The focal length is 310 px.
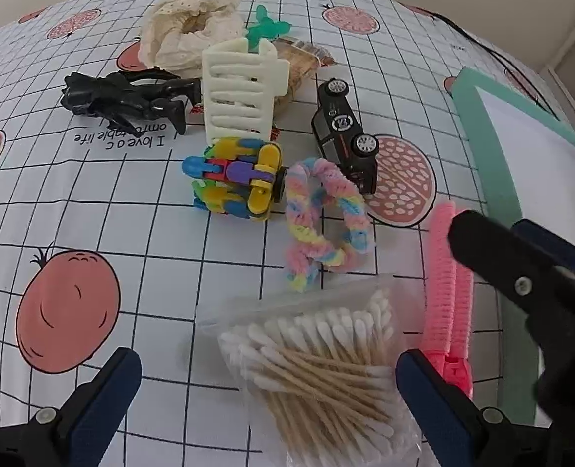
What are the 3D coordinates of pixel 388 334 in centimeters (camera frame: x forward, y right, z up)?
(11.8, 4.2, -4.1)

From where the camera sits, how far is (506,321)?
0.451 ft

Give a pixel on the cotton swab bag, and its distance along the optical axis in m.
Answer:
[317, 374], 0.108 m

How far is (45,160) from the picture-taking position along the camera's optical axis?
0.519 ft

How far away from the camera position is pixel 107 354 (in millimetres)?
119

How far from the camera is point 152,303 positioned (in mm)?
132

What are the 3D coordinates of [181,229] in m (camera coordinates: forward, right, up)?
(0.149, -0.053, 0.003)

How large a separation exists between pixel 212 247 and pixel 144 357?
6.3 cm

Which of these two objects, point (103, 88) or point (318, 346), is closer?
point (318, 346)

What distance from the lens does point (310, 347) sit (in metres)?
0.114

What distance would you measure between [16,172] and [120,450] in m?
0.197

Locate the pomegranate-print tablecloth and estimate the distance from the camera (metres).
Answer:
[78, 231], 0.142 metres

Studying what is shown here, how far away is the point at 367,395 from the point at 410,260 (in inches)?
2.74

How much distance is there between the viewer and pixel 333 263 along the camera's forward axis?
0.132m

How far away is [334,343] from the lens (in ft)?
0.377

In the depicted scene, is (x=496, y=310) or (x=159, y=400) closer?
(x=159, y=400)

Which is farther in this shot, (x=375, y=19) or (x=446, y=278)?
(x=375, y=19)

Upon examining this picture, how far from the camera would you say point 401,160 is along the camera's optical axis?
0.559 ft

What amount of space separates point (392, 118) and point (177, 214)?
5.77 inches
